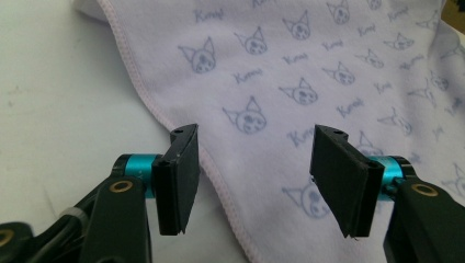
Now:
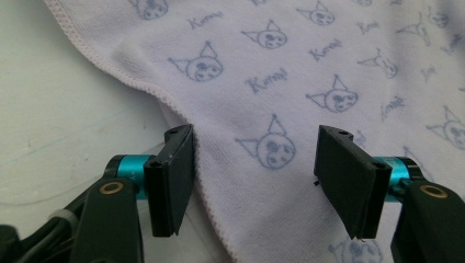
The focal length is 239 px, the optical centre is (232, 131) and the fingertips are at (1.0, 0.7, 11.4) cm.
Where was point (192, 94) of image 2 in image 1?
[243, 145]
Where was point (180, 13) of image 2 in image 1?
[226, 68]
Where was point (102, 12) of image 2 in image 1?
[164, 68]
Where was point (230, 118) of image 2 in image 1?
[278, 168]
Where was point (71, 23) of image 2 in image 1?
[140, 78]
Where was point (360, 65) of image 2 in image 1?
[380, 122]
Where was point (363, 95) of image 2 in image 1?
[386, 151]
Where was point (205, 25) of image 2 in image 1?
[248, 81]
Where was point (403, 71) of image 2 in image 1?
[416, 130]
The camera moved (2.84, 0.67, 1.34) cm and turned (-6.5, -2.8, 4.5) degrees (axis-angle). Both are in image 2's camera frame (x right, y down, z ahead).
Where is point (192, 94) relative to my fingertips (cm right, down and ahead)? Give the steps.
Match in image 1: (243, 145)
Lens distortion: small
With the camera's turn undone = (243, 145) rotated by (6.5, 2.8, -4.5) degrees = (255, 117)
Parallax in x = 255 − 192 = 63 px
Pixels from centre = 255 − 232 = 23 px
Depth = (focal length × move right − pixels from centre × move ahead) / parallax = (239 × 2.84 − 23 × 1.34) / 63 = (678.76 − 30.82) / 63 = 647.94 / 63 = 10.3 cm
Right of the camera = (x − centre x) × depth / focal length = (192 − 232) × 10.3 / 239 = -1.7 cm
Down from the camera = (y − centre y) × depth / focal length = (94 − 131) × 10.3 / 239 = -1.6 cm
From the fingertips = (right, down, depth) − fingertips = (-1.7, -1.6, 10.3) − (1.0, 0.7, 11.4) = (-2.7, -2.3, -1.1) cm
Would closing now pinch that exact spot? no
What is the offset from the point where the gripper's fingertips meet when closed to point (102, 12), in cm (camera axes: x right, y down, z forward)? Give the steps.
Match in image 1: (164, 68)
Lens distortion: small
With the camera's turn undone = (164, 68) rotated by (6.5, 2.8, -4.5) degrees = (168, 44)
Parallax in x = 168 − 102 = 66 px
Pixels from centre = 168 − 232 = -64 px
Depth = (focal length × move right − pixels from centre × move ahead) / parallax = (239 × 2.84 − (-64) × 1.34) / 66 = (678.76 − (-85.76)) / 66 = 764.52 / 66 = 11.6 cm
Right of the camera = (x − centre x) × depth / focal length = (102 − 232) × 11.6 / 239 = -6.3 cm
Down from the camera = (y − centre y) × depth / focal length = (12 − 131) × 11.6 / 239 = -5.8 cm
From the fingertips = (right, down, depth) − fingertips = (-6.3, -5.8, 11.6) − (1.0, 0.7, 11.4) = (-7.3, -6.5, 0.2) cm
Would closing now pinch that exact spot? no
